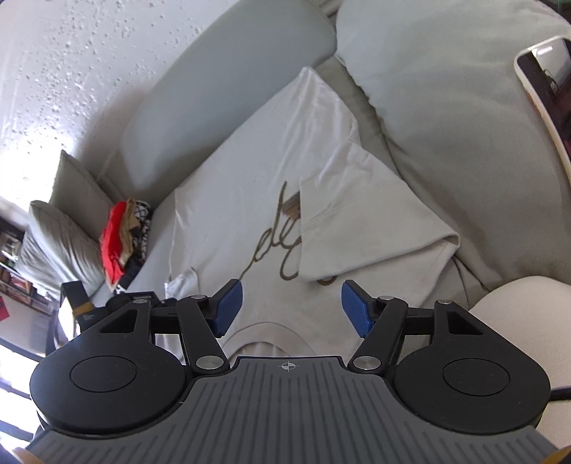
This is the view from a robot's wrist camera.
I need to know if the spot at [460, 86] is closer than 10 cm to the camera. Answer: No
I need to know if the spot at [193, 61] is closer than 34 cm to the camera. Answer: No
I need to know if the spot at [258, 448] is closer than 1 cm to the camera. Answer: No
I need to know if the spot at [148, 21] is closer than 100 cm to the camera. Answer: Yes
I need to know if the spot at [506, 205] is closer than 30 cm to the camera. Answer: Yes
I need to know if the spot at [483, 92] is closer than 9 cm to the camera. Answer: No
